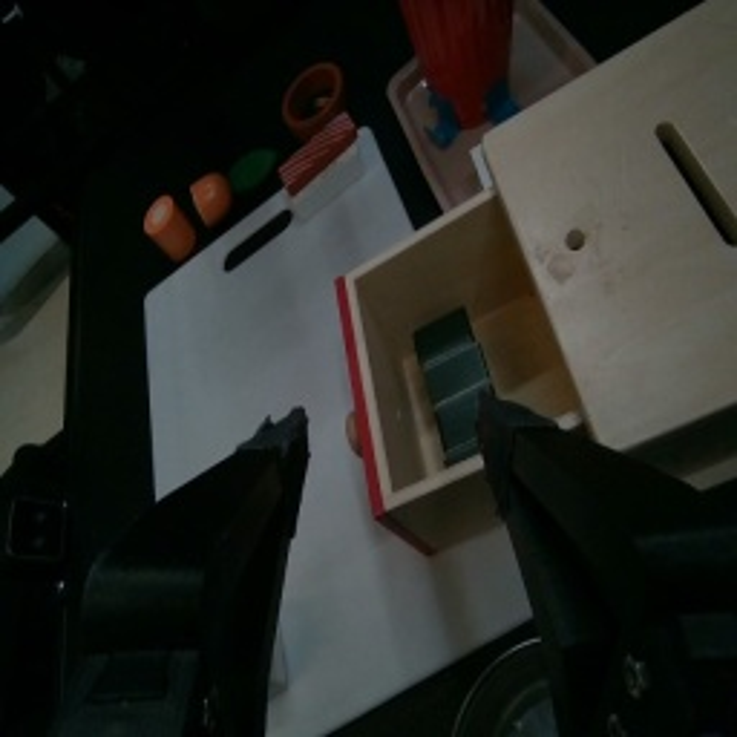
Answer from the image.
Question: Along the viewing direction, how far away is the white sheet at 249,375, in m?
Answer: 0.408m

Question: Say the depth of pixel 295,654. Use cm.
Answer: 30.4cm

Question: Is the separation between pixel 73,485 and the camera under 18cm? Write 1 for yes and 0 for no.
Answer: 0

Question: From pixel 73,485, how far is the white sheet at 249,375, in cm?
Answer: 20.7cm

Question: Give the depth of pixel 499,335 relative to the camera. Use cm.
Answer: 32.4cm

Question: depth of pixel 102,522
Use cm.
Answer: 41.3cm

